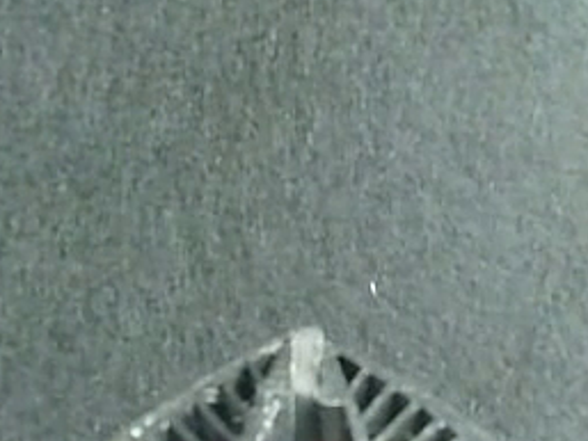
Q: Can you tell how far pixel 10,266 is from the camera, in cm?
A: 18.6 cm from the camera.
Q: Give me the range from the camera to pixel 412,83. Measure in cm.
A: Estimated at 18.3 cm.
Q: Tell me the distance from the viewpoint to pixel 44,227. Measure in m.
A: It's roughly 0.188 m from the lens.
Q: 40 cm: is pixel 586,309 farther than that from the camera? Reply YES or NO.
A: NO.
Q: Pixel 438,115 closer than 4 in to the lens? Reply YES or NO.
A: NO.
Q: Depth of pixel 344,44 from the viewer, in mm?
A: Its depth is about 189 mm.
